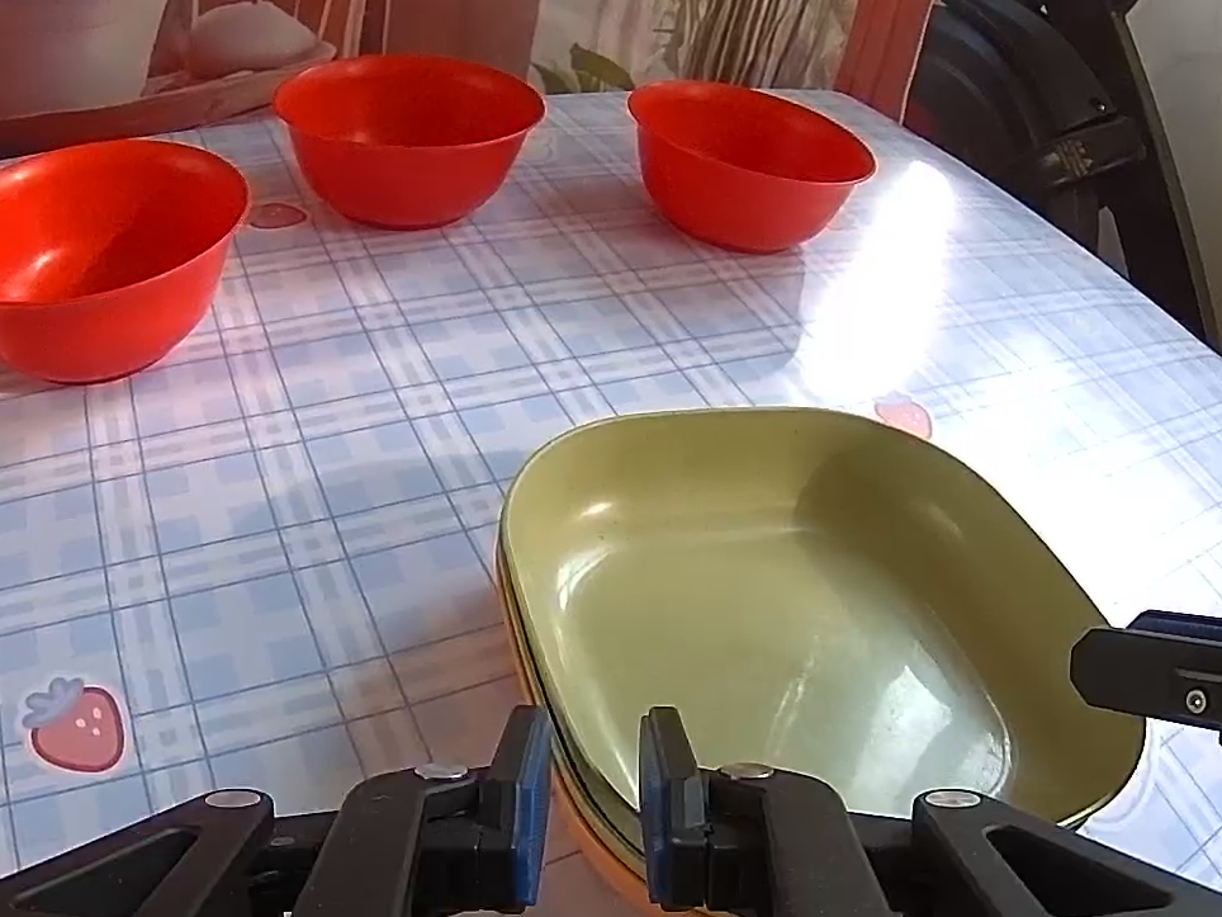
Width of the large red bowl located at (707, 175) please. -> 0.096 m
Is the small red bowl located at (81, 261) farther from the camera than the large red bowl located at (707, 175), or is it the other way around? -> the large red bowl
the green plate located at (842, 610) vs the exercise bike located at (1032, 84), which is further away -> the exercise bike
